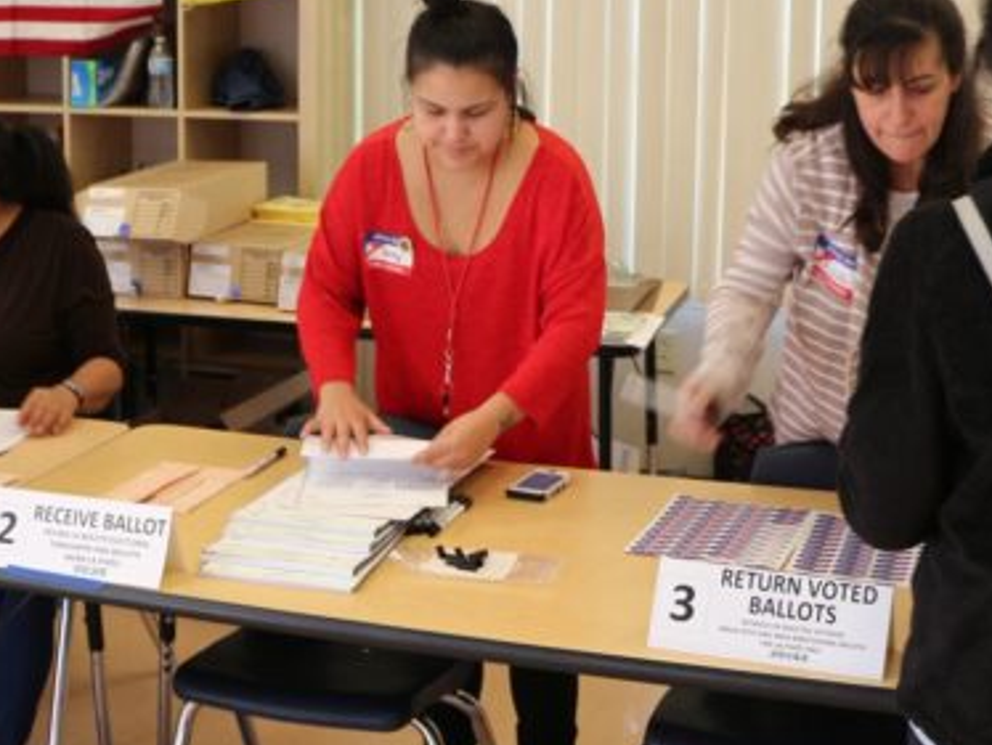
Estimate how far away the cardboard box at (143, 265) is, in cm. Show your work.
Endpoints: (98, 249), (189, 256)
Actual size: about 22.2 cm
Size in pixels = sqrt((189 - 98)^2 + (256 - 249)^2) = 91 px
Focal length: about 1810 px
Distance = focal length * actual size / size in pixels = 1810 * 22.2 / 91 = 441.6 cm
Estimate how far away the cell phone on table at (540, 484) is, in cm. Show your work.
Endpoints: (506, 487), (565, 487)
Actual size: about 8.1 cm
Size in pixels = 565 - 506 = 59 px
Distance = focal length * actual size / size in pixels = 1810 * 8.1 / 59 = 248.5 cm
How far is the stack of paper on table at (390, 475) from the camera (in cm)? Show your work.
Endpoints: (304, 474), (462, 474)
Actual size: about 21.5 cm
Size in pixels = 462 - 304 = 158 px
Distance = focal length * actual size / size in pixels = 1810 * 21.5 / 158 = 246.3 cm
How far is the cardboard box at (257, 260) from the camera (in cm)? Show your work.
Endpoints: (188, 263), (305, 263)
Actual size: about 27.9 cm
Size in pixels = 305 - 188 = 117 px
Distance = focal length * actual size / size in pixels = 1810 * 27.9 / 117 = 431.6 cm
